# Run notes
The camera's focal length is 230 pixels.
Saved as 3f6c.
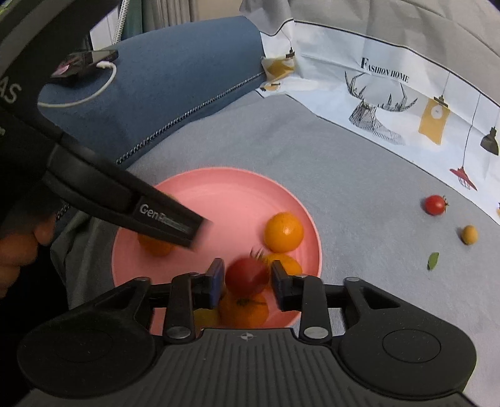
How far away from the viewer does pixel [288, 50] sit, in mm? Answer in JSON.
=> {"estimate_mm": 419}
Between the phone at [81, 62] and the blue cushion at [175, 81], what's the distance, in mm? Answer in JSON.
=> {"estimate_mm": 142}
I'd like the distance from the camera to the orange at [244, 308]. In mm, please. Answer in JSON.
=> {"estimate_mm": 166}
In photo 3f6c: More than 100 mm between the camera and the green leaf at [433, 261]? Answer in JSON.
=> {"estimate": true}
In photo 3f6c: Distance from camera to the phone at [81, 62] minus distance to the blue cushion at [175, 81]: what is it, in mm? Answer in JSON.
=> {"estimate_mm": -108}
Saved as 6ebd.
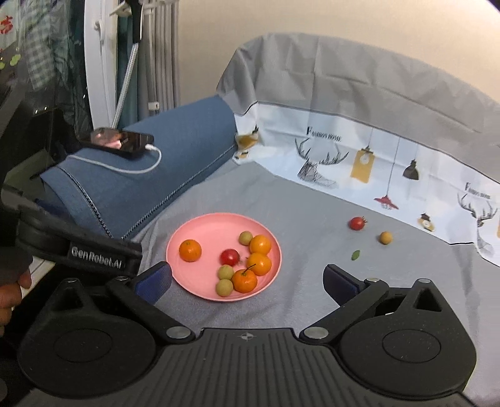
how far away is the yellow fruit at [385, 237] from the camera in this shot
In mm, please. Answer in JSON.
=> {"estimate_mm": 458}
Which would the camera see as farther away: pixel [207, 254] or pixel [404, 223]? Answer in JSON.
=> {"estimate": "pixel [404, 223]"}
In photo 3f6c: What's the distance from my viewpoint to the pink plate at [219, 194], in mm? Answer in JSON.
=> {"estimate_mm": 264}
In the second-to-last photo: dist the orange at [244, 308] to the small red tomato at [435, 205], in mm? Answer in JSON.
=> {"estimate_mm": 299}
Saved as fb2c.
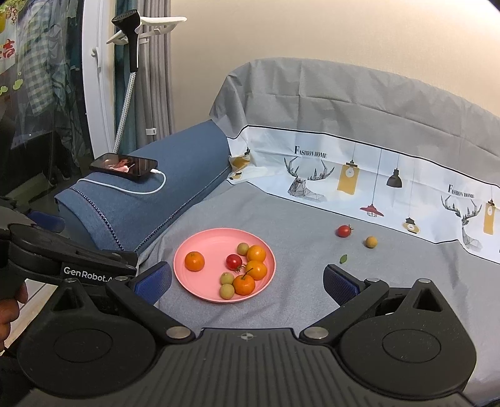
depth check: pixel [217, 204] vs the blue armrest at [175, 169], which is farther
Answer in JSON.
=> {"estimate": "pixel [217, 204]"}
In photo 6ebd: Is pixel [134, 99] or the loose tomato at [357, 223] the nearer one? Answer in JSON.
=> {"estimate": "loose tomato at [357, 223]"}
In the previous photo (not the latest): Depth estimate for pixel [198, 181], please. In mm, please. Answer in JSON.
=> {"estimate_mm": 590}
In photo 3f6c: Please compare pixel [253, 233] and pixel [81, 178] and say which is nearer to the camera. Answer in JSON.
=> {"estimate": "pixel [81, 178]"}
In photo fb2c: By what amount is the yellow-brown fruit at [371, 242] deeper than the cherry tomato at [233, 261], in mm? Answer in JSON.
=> {"estimate_mm": 72}
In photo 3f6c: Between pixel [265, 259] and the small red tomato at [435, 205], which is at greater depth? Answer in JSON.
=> {"estimate": "small red tomato at [435, 205]"}
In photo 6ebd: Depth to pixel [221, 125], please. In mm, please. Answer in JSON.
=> {"estimate_mm": 636}
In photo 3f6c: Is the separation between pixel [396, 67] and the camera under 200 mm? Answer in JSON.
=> {"estimate": false}
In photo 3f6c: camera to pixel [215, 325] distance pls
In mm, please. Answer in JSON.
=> {"estimate_mm": 169}
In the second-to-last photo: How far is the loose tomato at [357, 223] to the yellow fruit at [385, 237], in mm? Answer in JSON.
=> {"estimate_mm": 75}
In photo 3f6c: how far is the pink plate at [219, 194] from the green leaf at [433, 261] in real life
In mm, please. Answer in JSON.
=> {"estimate_mm": 280}
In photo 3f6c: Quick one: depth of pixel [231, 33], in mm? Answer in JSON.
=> {"estimate_mm": 367}
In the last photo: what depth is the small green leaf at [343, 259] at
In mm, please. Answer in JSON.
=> {"estimate_mm": 488}
